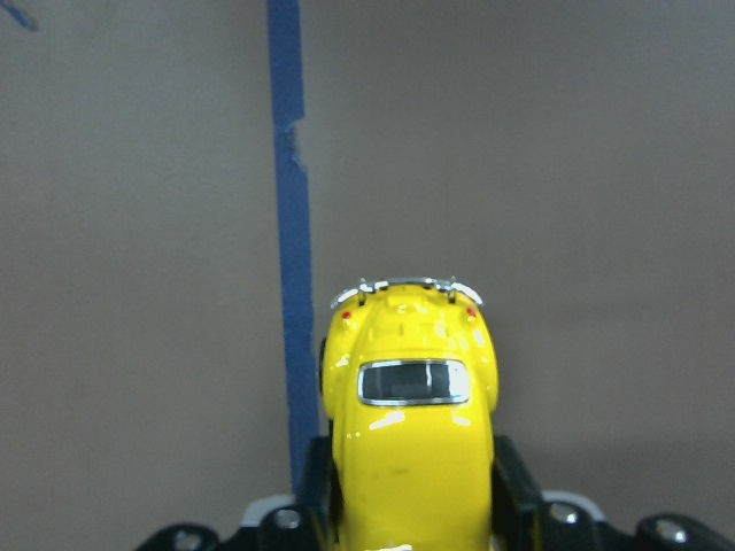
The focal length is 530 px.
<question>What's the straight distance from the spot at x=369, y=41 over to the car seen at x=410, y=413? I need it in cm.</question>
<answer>11.2 cm.</answer>
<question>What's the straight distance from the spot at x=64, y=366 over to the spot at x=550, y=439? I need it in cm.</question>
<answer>16.1 cm.</answer>
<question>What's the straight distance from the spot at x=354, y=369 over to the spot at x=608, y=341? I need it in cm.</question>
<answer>8.7 cm.</answer>
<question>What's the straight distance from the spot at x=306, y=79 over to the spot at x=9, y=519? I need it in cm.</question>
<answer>17.7 cm.</answer>
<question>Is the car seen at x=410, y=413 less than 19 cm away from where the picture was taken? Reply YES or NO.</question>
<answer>YES.</answer>
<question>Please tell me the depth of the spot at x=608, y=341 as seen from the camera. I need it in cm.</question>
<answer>17.2 cm.</answer>
